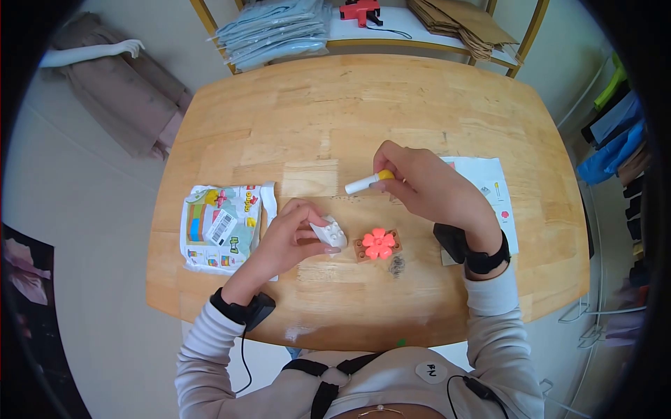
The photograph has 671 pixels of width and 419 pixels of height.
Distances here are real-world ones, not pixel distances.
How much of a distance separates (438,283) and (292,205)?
0.266 metres

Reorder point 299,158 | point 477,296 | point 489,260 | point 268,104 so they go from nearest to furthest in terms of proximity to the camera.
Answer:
point 489,260 < point 477,296 < point 299,158 < point 268,104

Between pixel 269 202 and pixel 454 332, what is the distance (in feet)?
1.309

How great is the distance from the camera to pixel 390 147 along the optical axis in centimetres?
21.7

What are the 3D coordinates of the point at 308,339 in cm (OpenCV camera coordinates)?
(-3.7, 20.1, 31.1)

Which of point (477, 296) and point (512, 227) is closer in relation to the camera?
point (477, 296)

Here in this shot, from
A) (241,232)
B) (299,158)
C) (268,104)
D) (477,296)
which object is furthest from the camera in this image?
(268,104)

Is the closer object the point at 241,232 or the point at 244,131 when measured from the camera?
the point at 241,232

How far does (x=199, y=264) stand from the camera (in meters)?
0.345

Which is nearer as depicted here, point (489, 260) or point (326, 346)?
point (489, 260)

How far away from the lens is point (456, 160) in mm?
354

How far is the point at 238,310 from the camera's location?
10.02 inches

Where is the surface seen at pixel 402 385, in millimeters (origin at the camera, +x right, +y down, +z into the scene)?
(75, 177, 165)

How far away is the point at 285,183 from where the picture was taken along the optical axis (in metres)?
0.392

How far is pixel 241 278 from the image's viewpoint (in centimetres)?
25.4

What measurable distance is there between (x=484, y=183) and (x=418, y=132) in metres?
0.170

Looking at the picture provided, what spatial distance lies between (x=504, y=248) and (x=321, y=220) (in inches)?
9.70

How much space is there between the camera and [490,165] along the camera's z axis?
1.119ft

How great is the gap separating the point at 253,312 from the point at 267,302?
0.028 meters

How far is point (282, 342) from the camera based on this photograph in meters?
0.314

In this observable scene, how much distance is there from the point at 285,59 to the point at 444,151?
0.483 meters

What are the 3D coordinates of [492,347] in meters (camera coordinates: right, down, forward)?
(0.195, 0.158, 0.168)

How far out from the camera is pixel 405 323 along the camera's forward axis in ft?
0.979
